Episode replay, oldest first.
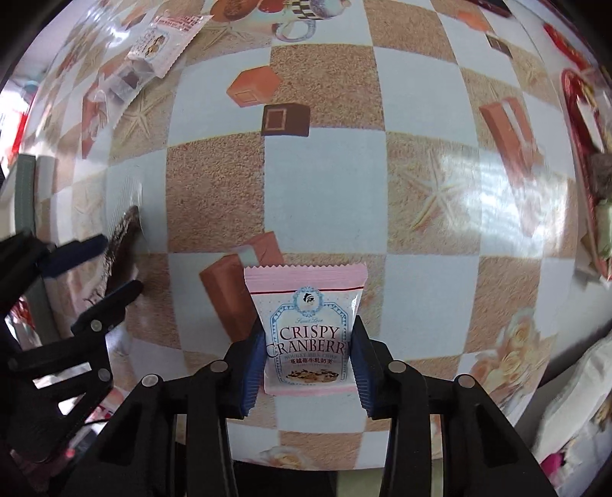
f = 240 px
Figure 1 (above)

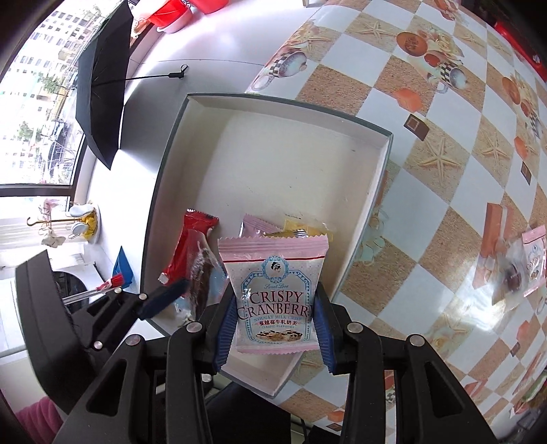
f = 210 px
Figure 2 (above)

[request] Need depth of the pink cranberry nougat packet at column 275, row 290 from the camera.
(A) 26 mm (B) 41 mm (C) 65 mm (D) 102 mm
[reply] D
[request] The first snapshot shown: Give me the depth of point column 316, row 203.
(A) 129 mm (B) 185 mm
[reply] A
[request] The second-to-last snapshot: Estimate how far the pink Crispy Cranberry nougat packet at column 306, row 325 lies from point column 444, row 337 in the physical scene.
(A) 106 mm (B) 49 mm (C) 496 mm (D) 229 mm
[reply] A
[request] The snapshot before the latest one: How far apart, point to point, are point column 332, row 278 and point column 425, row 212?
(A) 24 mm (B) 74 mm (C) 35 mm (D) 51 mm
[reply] B
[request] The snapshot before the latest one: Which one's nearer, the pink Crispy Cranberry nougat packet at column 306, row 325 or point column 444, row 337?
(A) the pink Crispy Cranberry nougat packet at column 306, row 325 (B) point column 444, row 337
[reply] A
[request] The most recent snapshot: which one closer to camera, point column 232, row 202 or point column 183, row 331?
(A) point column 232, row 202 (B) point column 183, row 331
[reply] B
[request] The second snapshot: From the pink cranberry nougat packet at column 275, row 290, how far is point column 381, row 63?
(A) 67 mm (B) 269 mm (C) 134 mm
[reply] B
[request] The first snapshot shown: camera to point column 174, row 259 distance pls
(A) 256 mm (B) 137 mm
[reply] B
